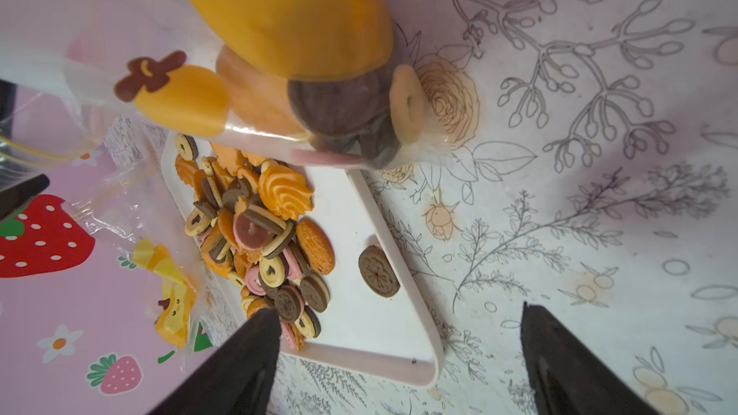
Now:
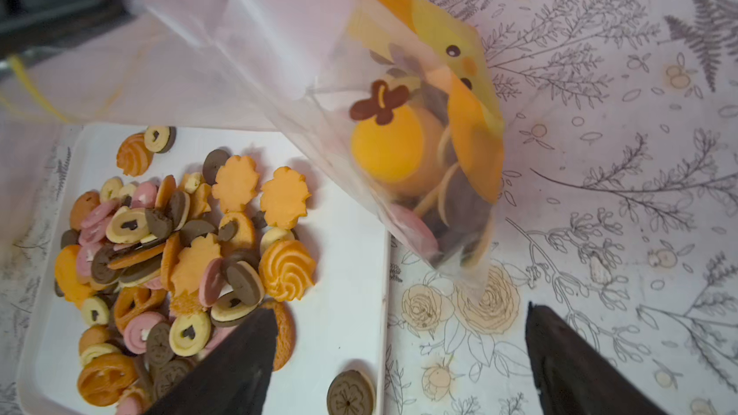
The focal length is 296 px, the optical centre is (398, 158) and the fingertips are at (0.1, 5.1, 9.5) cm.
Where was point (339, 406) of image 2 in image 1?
[372, 279]
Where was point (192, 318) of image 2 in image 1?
[263, 260]
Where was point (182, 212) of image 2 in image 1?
[212, 192]
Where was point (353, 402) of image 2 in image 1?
[379, 271]
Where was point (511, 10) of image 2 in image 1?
out of view
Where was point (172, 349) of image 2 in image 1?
[268, 285]
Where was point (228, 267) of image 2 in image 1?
[245, 215]
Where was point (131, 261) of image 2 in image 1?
[211, 241]
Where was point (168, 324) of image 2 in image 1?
[263, 270]
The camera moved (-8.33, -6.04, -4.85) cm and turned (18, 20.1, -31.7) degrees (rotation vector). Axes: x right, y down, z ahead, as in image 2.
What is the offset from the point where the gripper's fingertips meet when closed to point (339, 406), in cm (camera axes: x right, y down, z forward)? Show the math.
In image 1: (372, 279)
Lens distortion: small
Without the rotation = (372, 279) rotated by (-18, -20.1, 31.7) degrees = (126, 354)
Shift in x = 126 - 339 = -213 px
Pixels from centre = 126 - 398 = -272 px
Depth = (focal length * move right - pixels from centre * move ahead) / shift = (296 * (-8.33) - (-272) * (-4.85)) / (-213) = (-2465.68 - 1319.2) / (-213) = -3784.88 / (-213) = 17.8 cm
Right of the camera: about -3.6 cm
Down from the camera: about 13.9 cm
From the fingertips = (right, down, depth) - fingertips = (-3.6, 13.9, 17.8) - (0.1, 5.1, 9.5) = (-3.7, 8.8, 8.3) cm
Between the fingers? no
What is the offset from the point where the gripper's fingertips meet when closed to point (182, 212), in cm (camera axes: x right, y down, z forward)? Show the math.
In image 1: (212, 192)
Lens distortion: small
Without the rotation = (212, 192) rotated by (-18, -20.1, 31.7) degrees = (-5, 131)
Shift in x = -5 - 182 = -187 px
Pixels from centre = -5 - 398 = -403 px
Depth = (focal length * move right - pixels from centre * move ahead) / shift = (296 * (-8.33) - (-403) * (-4.85)) / (-187) = (-2465.68 - 1954.55) / (-187) = -4420.23 / (-187) = 23.6 cm
Right of the camera: about -17.3 cm
Down from the camera: about 4.0 cm
From the fingertips = (right, down, depth) - fingertips = (-17.3, 4.0, 23.6) - (0.1, 5.1, 9.5) = (-17.4, -1.1, 14.1) cm
Between the fingers? no
